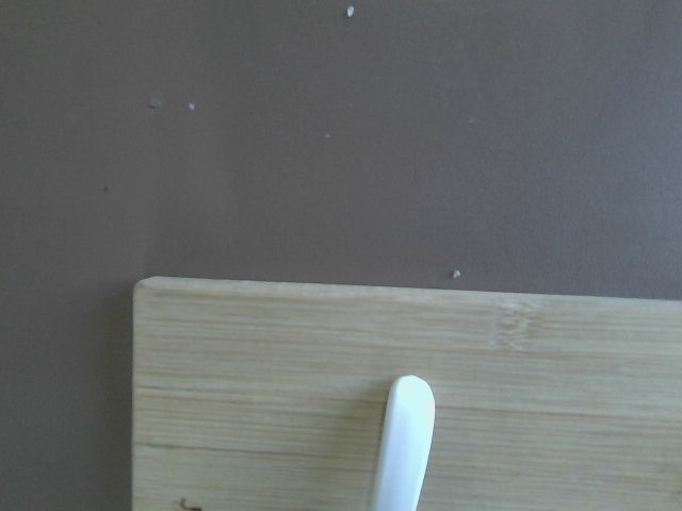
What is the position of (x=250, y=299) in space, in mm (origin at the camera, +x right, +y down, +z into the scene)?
(-34, 17, 186)

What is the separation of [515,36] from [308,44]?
80 millimetres

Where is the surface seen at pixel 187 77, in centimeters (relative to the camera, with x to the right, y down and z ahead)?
(-6.2, -7.1, 19.8)

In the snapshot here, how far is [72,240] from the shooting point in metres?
0.21

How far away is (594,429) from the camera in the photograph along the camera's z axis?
182 millimetres

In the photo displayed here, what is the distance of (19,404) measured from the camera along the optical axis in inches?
8.40

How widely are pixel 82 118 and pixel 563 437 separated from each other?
8.89 inches

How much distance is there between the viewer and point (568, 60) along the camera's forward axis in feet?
0.62

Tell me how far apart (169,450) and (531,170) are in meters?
0.18

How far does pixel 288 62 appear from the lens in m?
0.20

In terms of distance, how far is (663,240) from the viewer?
19.1 centimetres

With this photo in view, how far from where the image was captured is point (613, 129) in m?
0.19

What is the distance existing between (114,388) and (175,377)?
4.0cm

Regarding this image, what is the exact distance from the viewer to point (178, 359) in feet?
0.62

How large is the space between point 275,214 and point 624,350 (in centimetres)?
14.1

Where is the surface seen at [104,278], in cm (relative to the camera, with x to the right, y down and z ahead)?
(-9.9, 1.0, 20.6)

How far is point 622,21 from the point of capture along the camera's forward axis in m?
0.19

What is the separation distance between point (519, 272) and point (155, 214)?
0.15 meters
